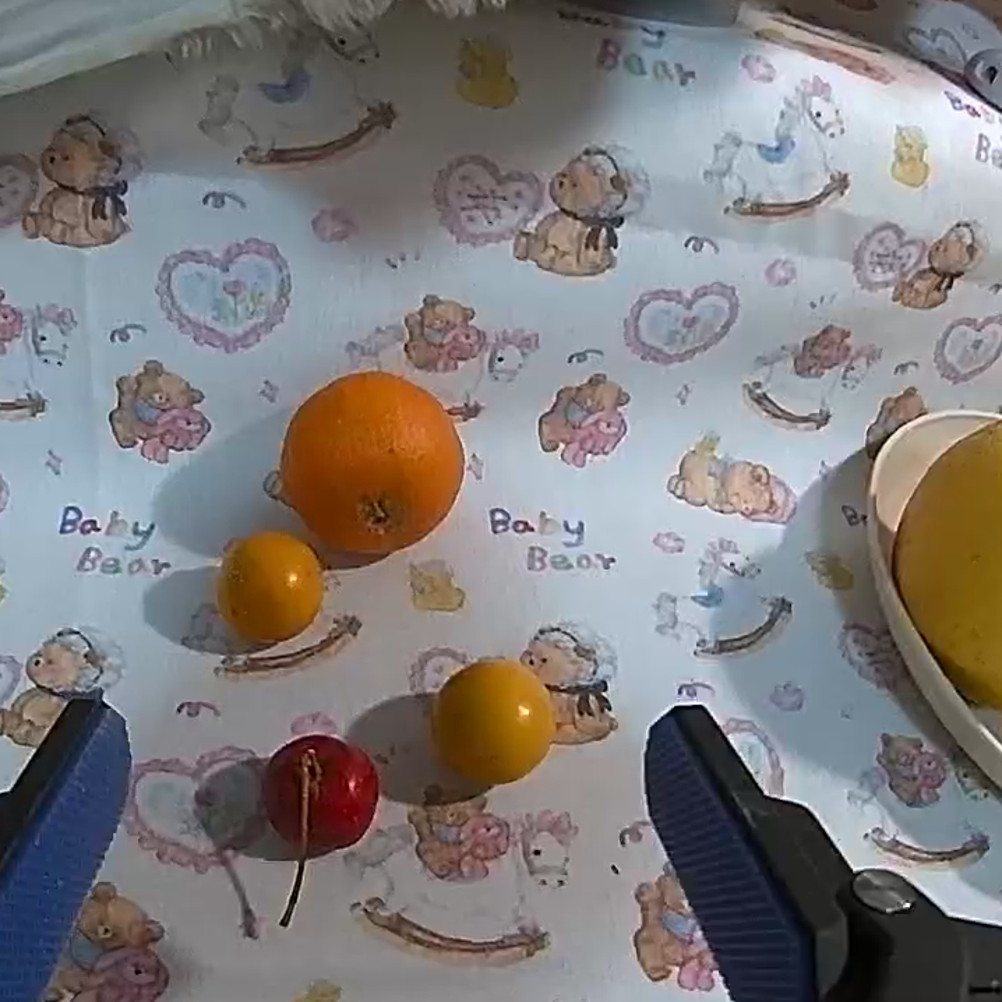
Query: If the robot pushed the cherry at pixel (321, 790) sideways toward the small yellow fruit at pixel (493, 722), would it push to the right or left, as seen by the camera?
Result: Right
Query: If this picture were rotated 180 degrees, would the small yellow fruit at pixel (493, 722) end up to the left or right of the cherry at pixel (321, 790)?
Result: Left
